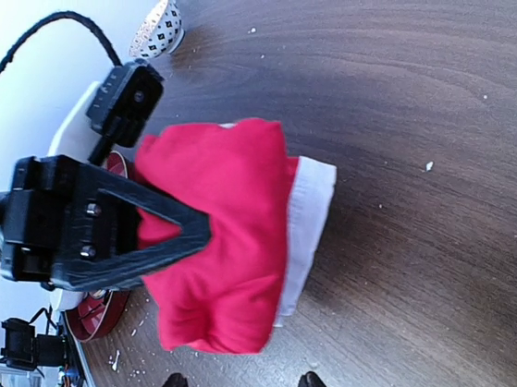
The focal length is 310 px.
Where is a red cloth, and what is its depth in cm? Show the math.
Position in the image: (217, 297)
Opposite edges: (212, 125), (231, 352)
Span in pixels = sqrt((231 - 212)**2 + (352 - 125)**2) = 228 px
Physical span ~ 10.2 cm
Distance from the camera = focal length * physical span / span in pixels = 310 * 10.2 / 228 = 13.9 cm
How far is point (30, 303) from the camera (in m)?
0.608
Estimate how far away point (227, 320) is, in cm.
13.1
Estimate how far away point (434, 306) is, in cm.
12.9
